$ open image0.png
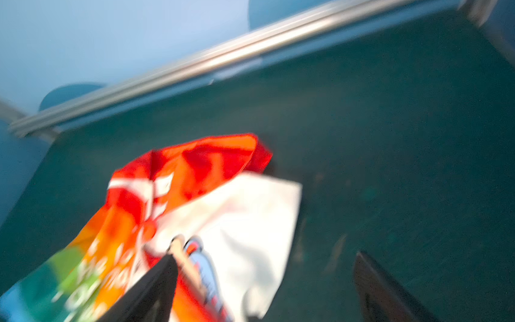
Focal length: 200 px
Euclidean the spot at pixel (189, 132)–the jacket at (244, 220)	26.7 centimeters
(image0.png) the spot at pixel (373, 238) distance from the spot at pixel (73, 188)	68.3 centimeters
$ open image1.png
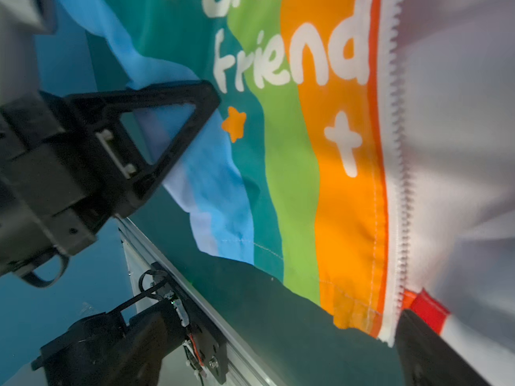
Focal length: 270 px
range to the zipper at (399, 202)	11.5 centimeters
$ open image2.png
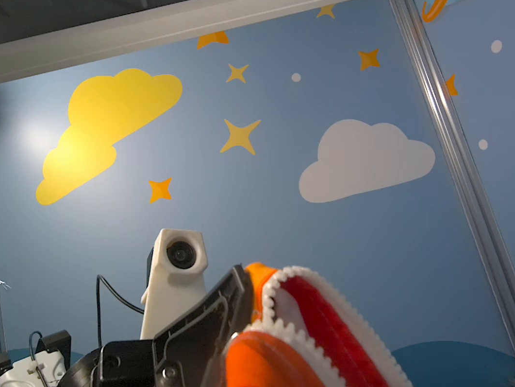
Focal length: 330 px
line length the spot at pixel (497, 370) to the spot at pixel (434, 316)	15.2 centimeters
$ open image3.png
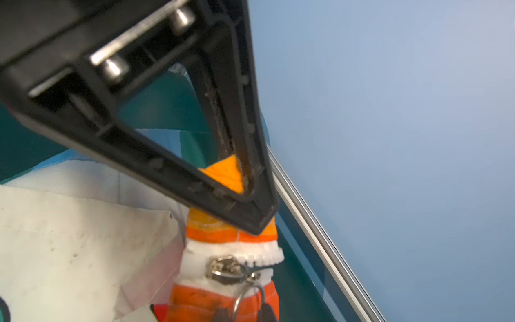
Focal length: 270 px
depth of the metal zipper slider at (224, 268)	9.4 centimeters
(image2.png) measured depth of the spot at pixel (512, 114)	65.0 centimeters
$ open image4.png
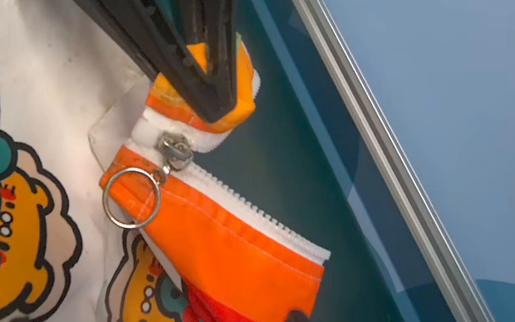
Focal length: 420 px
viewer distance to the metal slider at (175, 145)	16.5 centimeters
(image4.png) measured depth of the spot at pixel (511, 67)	52.6 centimeters
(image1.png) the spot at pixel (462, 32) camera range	8.1 centimeters
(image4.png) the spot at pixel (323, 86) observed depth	61.6 centimeters
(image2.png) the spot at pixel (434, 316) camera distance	73.5 centimeters
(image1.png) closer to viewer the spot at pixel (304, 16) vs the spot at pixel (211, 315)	The spot at pixel (304, 16)
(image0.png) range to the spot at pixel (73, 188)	54.0 centimeters
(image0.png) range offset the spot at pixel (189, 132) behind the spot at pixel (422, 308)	40.5 centimeters
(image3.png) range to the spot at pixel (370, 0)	53.0 centimeters
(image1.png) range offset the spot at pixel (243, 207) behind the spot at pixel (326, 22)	9.5 centimeters
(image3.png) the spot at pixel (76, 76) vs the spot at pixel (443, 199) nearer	The spot at pixel (76, 76)
